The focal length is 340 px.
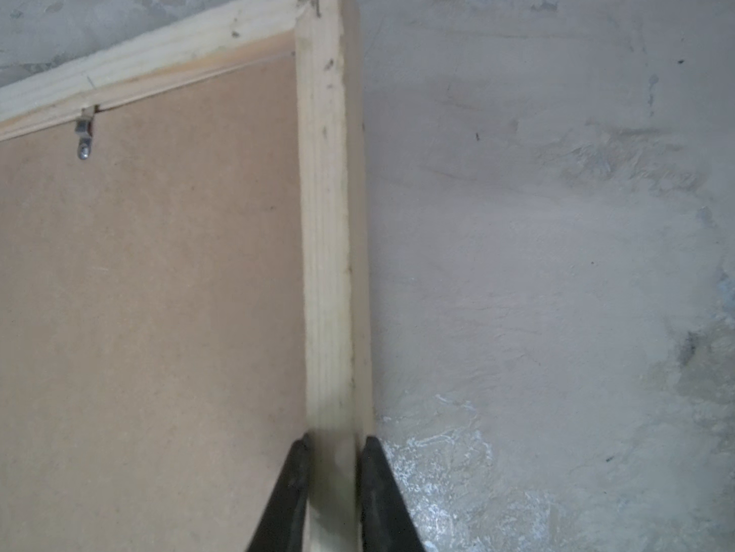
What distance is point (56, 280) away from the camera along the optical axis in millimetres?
142

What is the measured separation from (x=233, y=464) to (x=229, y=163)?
0.345 ft

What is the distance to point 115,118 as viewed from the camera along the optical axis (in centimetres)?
13.8

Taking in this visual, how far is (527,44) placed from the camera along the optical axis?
0.237 meters

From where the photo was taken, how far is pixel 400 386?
0.757 feet

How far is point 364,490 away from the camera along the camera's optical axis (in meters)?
0.080

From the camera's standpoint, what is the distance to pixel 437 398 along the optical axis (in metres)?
0.231

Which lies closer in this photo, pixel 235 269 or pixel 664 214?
pixel 235 269

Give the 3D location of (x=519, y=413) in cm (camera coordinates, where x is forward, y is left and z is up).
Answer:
(23.3, -9.6, -8.3)

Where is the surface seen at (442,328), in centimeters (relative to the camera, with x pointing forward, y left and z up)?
(23.2, -4.8, -3.2)

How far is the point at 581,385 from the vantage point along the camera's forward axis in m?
0.235

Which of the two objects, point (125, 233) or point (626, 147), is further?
point (626, 147)

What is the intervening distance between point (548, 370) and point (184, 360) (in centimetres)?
21.6

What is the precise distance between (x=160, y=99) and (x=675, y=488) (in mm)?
353

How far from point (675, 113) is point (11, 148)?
390 millimetres

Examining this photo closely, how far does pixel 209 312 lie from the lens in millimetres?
124

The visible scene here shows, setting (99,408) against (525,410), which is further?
(525,410)

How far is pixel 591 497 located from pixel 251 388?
234 millimetres

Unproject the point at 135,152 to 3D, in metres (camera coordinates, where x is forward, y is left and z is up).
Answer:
(0.134, 0.098, 0.049)

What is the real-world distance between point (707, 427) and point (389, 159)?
0.835 ft

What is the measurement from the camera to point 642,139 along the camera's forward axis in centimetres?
23.8
